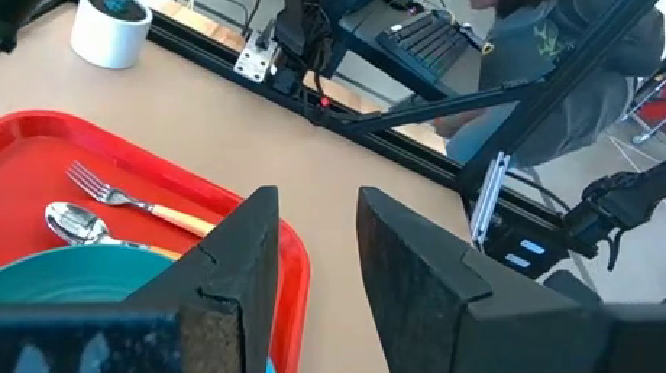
How far are the fingers' ends from the spoon @ (74, 223), in m? Format: JSON
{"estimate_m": 0.414}

